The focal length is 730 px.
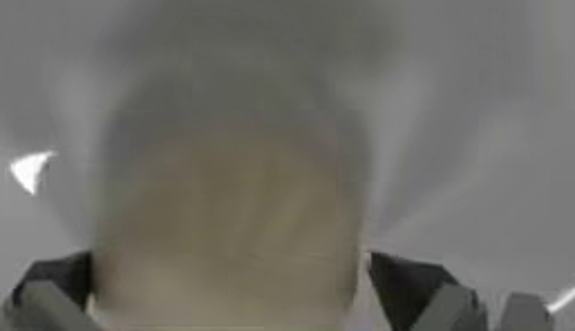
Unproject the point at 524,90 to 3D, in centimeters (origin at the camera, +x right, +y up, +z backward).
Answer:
(7.8, 2.6, -25.3)

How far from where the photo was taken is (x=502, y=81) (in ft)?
0.824

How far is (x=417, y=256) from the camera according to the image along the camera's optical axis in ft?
0.879

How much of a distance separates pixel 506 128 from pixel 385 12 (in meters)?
0.058

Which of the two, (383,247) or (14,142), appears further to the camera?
(383,247)

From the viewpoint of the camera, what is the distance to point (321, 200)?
0.243 m

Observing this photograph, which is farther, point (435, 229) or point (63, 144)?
point (435, 229)

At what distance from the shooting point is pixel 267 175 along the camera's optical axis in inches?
9.46

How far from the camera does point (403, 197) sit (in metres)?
0.258

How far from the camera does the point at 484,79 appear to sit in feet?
0.820

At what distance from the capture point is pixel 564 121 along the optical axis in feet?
0.846

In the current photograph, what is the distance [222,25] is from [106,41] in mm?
37

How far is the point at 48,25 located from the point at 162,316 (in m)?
0.097

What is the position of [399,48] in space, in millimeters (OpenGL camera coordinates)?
(36, 38, -241)

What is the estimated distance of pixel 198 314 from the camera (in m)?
0.230

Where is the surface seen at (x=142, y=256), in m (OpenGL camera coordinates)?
(-0.046, -0.028, -0.231)

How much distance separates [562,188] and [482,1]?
71 millimetres

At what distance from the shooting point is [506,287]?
0.884ft

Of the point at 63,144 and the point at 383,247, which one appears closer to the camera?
the point at 63,144

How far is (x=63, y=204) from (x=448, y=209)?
0.132 meters
